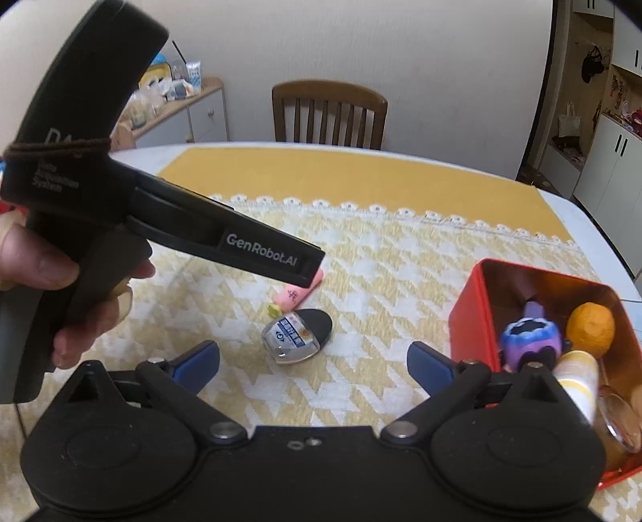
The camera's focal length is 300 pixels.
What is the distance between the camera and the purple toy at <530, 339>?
16.2 cm
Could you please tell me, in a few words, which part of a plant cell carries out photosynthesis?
The chloroplast.
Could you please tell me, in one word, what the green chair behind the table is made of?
Wood (it's brown, not green)
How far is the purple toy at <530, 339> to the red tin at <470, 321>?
4.8 cm
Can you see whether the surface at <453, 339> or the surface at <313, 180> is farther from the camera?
The surface at <313, 180>
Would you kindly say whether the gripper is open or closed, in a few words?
It is open.
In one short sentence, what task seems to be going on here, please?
Small items on a table seem to be getting picked up and put into a box.
